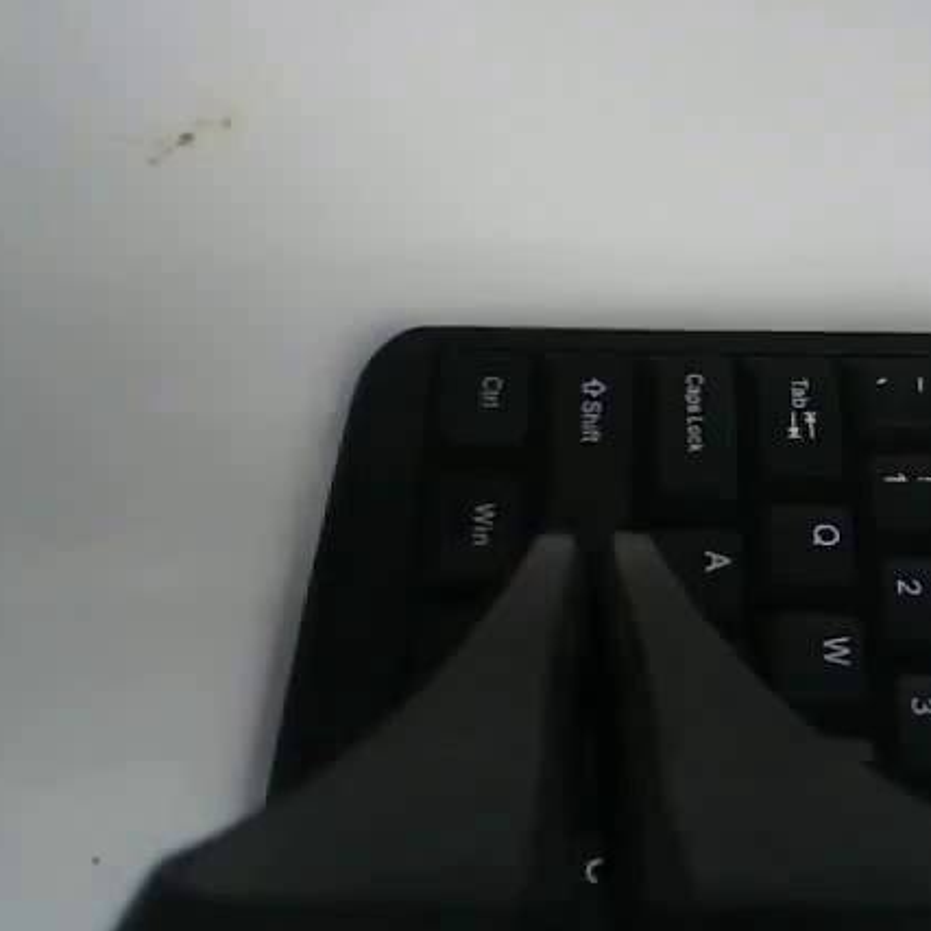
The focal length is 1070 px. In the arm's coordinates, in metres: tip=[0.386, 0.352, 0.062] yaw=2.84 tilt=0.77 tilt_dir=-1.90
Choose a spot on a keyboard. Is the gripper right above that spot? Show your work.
Keyboard: at (892, 515)
Spot straight below the gripper: (566, 731)
Offset right in the picture ≈ 0.055 m
Offset up in the picture ≈ 0.035 m
Picture right, in the arm's axes = (cos(yaw), sin(yaw)) = (cos(2.84), sin(2.84)) = (-0.955, 0.297)
Picture up, in the arm's axes = (-sin(yaw), cos(yaw)) = (-0.297, -0.955)
Move = offset right × picture right + offset up × picture up = 0.055 × (-0.955, 0.297) + 0.035 × (-0.297, -0.955) = (-0.063, -0.017) m
Goal = tip + move = (0.386, 0.352) + (-0.063, -0.017) = (0.323, 0.335) m
Length of the move = √((-0.063)² + (-0.017)²) = 0.065 m
Lined up (within 0.02 m)? 0.065 ≥ 0.02, so no
